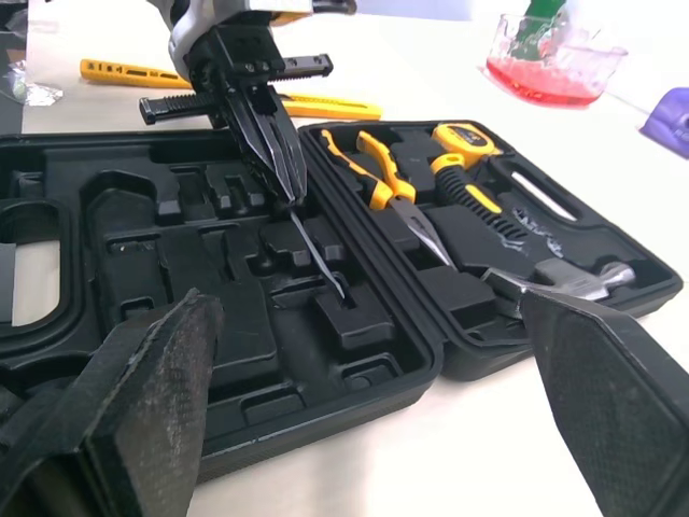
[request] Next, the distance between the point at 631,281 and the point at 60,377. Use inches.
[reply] It's about 12 in.
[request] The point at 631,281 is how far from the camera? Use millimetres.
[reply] 264 mm from the camera.
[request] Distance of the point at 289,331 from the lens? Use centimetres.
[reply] The depth is 21 cm.
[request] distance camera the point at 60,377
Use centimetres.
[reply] Depth: 17 cm.
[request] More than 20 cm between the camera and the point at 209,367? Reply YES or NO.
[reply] NO
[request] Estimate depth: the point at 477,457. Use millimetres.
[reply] The camera is 182 mm from the point at 477,457.
